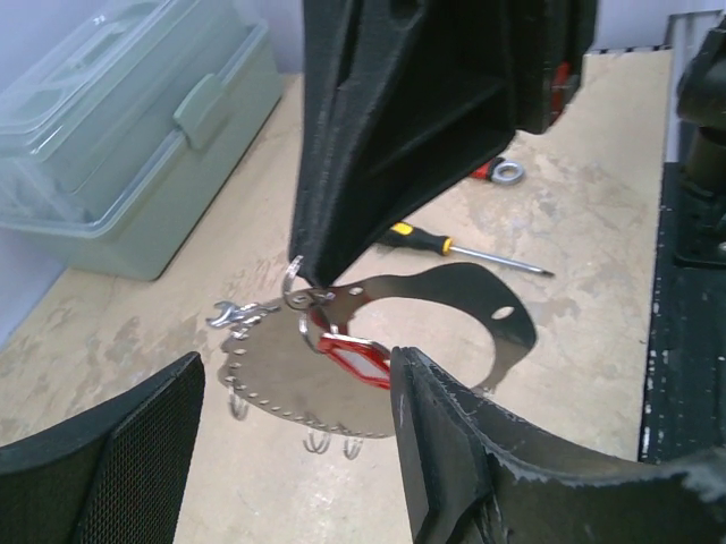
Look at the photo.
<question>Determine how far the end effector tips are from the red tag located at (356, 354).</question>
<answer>roughly 1.2 inches</answer>
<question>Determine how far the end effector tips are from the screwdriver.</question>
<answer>roughly 14.5 inches</answer>
